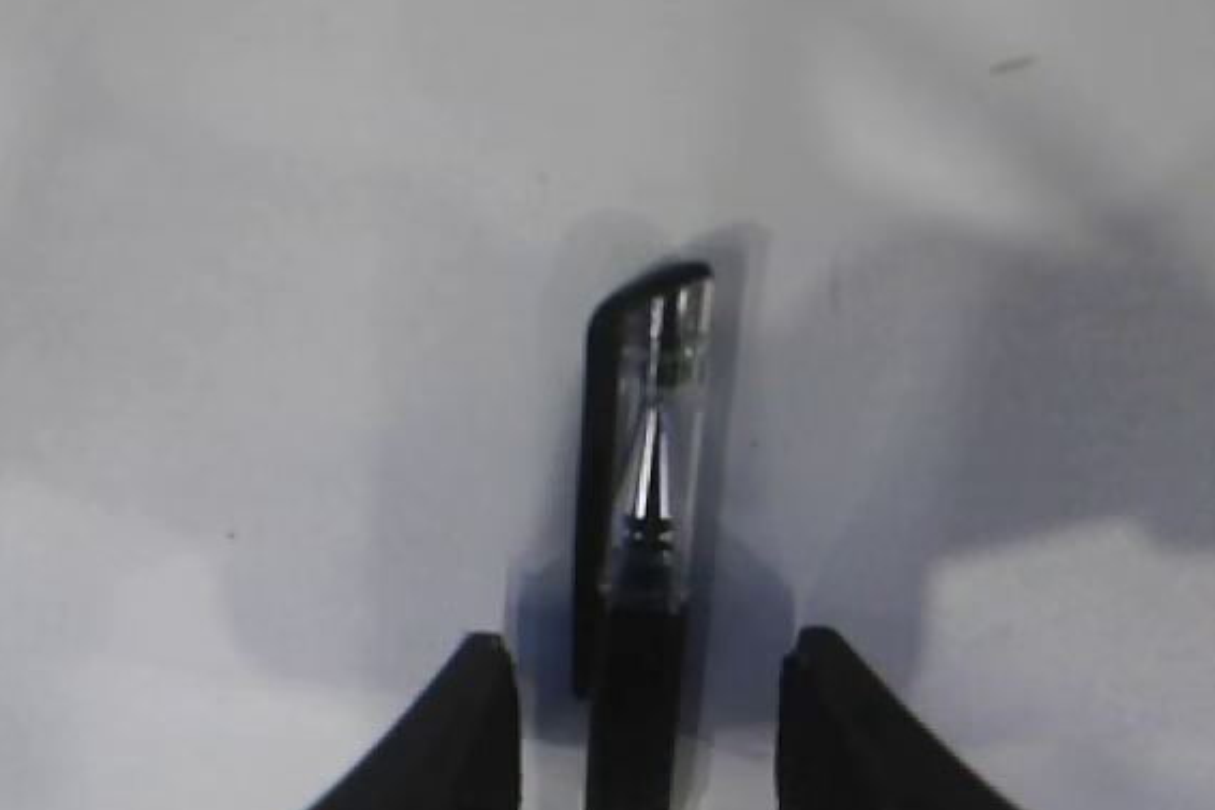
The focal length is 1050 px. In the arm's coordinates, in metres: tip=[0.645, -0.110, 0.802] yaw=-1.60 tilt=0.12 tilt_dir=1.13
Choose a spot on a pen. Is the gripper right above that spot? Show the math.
Pen: at (640, 613)
Spot straight below the gripper: (640, 661)
Offset right in the picture ≈ 0.001 m
Offset up in the picture ≈ 0.007 m
Picture right, in the arm's axes = (cos(yaw), sin(yaw)) = (cos(-1.60), sin(-1.60)) = (-0.029, -1.000)
Picture up, in the arm's axes = (-sin(yaw), cos(yaw)) = (1.000, -0.029)
Move = offset right × picture right + offset up × picture up = 0.001 × (-0.029, -1.000) + 0.007 × (1.000, -0.029) = (0.007, -0.001) m
Target = tip + move = (0.645, -0.110) + (0.007, -0.001) = (0.652, -0.111) m
Distance to move = √(0.007² + (-0.001)²) = 0.007 m
Lined up (within 0.02 m)? 0.007 < 0.02, so yes
